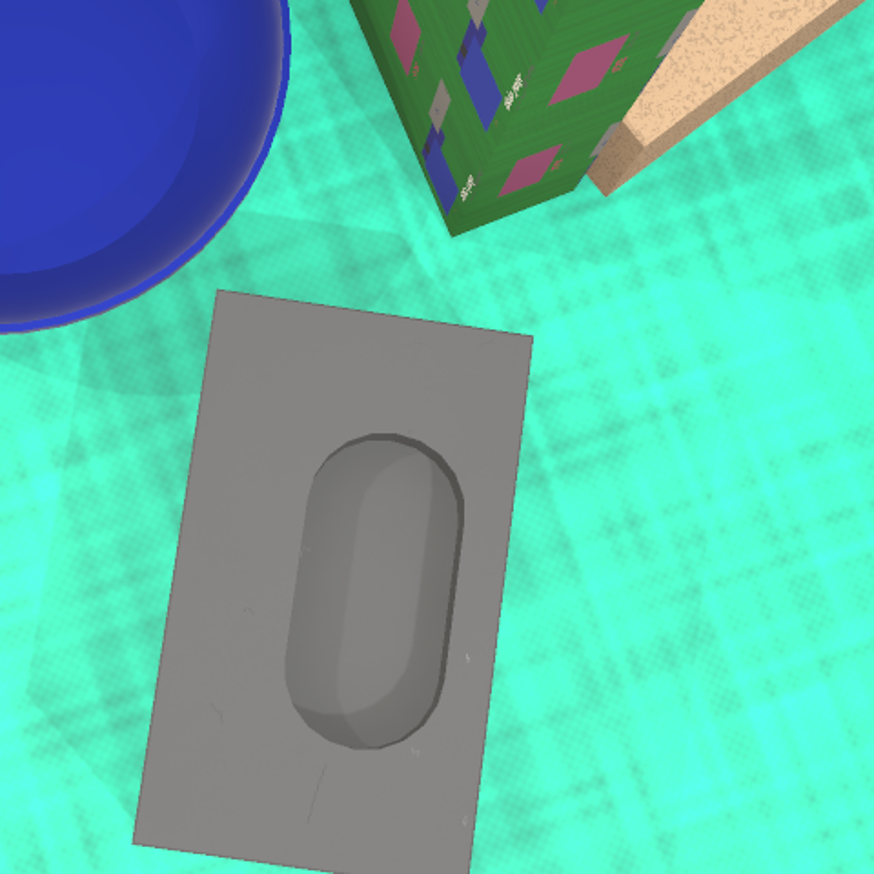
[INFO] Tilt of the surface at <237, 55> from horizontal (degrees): 46°
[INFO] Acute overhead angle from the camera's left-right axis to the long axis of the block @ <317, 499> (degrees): 83°
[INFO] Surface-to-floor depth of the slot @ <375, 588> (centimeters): 0.9 centimeters
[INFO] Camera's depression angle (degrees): 78°
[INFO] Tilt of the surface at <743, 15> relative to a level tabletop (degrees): 0°
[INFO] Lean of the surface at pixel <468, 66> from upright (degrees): 0°
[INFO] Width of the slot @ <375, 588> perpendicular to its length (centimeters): 3.2 centimeters
